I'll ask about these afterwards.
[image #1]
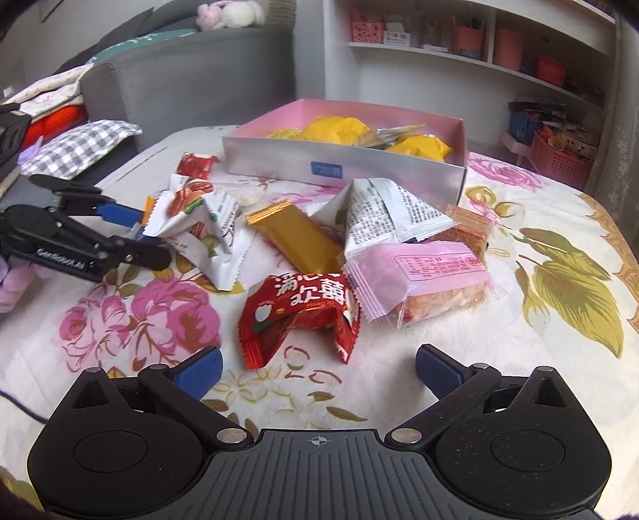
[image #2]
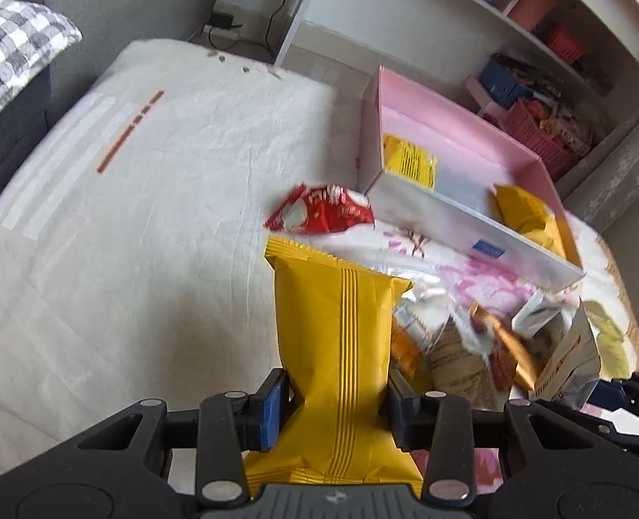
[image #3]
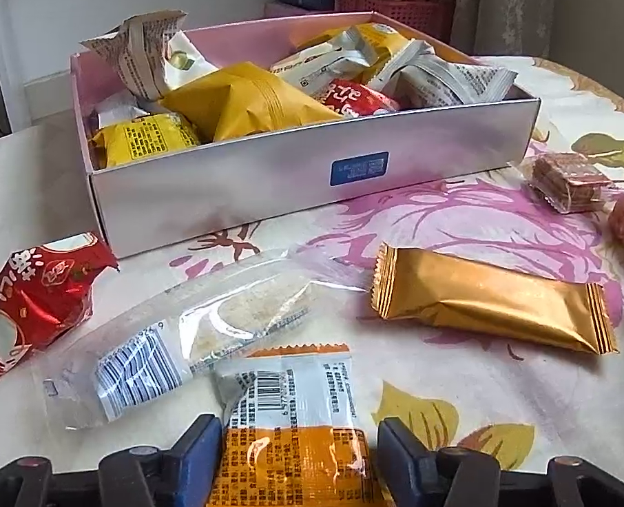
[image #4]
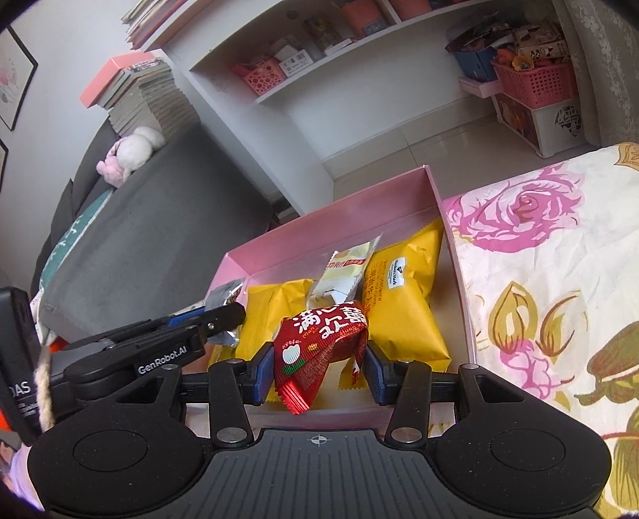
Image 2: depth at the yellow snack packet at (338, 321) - 0.139 m
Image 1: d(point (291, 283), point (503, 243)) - 0.189 m
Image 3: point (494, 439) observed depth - 0.162 m
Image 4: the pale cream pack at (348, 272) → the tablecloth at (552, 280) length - 0.148 m
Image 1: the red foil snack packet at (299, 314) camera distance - 0.142 m
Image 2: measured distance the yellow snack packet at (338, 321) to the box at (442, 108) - 0.374 m
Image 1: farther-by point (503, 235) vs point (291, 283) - 0.079 m
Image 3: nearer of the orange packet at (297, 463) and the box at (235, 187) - The orange packet
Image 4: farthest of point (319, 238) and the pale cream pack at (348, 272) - Point (319, 238)
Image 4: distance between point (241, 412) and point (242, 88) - 0.888 m
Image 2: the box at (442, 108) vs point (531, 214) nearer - Point (531, 214)
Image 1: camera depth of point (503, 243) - 0.221 m
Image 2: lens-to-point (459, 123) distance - 0.431 m
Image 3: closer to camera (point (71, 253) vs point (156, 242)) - Point (71, 253)
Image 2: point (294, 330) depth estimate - 0.139 m
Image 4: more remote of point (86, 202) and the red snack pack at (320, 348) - Point (86, 202)
